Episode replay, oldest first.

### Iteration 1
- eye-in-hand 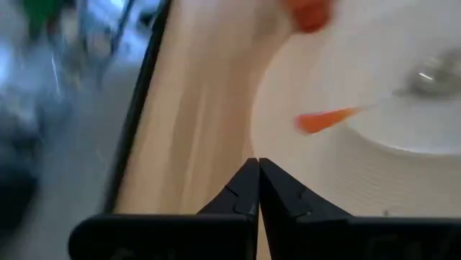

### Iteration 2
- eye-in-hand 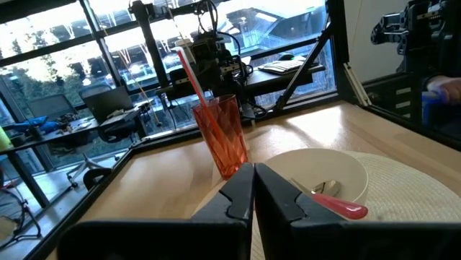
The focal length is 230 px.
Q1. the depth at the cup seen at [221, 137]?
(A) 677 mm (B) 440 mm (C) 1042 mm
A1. B

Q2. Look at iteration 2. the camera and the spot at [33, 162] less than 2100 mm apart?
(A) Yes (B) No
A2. B

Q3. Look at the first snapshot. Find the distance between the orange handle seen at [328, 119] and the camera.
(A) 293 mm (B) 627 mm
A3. A

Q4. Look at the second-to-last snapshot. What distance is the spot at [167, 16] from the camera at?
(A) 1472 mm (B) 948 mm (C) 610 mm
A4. C

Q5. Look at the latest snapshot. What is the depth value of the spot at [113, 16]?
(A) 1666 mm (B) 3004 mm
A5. B

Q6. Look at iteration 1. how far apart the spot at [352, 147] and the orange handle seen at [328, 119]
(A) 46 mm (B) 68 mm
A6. A

